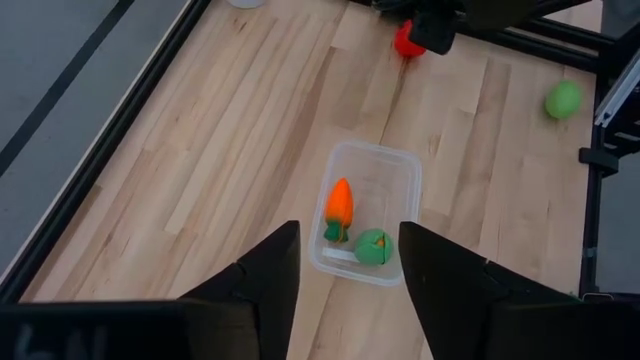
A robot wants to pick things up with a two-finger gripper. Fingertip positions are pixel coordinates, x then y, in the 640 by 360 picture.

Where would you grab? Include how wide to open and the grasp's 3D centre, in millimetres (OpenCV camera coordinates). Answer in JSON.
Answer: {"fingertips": [[360, 228], [379, 291]], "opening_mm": 81, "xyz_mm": [61, 97, 412]}

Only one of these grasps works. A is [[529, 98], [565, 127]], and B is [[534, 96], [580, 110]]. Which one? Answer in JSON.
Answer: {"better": "B", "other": "slips"}

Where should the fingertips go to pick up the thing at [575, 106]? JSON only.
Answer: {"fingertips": [[540, 89], [573, 120]]}

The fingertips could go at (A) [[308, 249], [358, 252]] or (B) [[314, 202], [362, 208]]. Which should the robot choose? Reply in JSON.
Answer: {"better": "B", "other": "slips"}

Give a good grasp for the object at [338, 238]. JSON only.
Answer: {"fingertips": [[318, 211], [357, 214]]}

